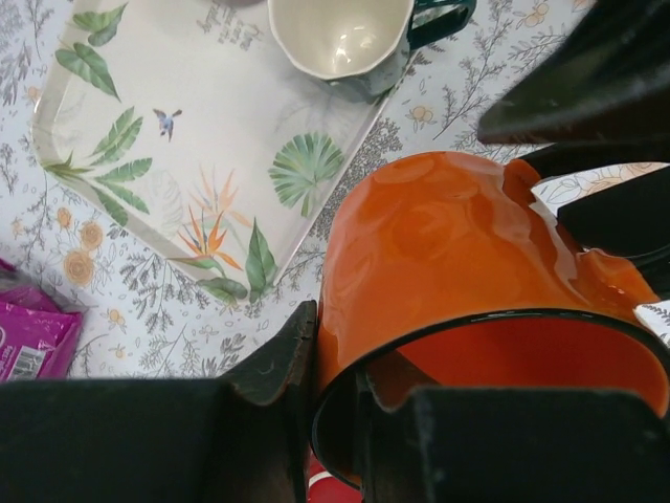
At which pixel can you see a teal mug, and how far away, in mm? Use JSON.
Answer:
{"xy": [340, 37], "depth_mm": 337}

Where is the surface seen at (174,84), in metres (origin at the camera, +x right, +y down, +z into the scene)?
(-0.151, -0.159, 0.378)

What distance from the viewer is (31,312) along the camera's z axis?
39.4 cm

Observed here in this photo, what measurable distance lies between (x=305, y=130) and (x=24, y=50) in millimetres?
323

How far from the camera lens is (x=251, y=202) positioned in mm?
376

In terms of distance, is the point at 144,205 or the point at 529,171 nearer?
the point at 529,171

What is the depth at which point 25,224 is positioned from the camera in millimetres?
450

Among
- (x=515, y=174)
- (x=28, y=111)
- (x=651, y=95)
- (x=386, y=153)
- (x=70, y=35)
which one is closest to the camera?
(x=651, y=95)

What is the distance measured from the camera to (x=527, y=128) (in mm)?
99

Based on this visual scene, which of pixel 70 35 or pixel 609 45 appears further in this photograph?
pixel 70 35

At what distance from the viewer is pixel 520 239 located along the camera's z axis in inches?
3.65

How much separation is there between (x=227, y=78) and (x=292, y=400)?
0.361 meters

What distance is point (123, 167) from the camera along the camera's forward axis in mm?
405

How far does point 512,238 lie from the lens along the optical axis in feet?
0.305

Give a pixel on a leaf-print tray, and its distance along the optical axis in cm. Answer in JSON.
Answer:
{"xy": [157, 136], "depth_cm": 39.0}

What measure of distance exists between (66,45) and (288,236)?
0.948 feet

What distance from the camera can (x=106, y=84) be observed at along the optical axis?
396 millimetres

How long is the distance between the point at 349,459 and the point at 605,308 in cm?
7.6

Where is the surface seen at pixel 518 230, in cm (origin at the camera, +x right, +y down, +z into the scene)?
(4.3, -0.6, 9.6)
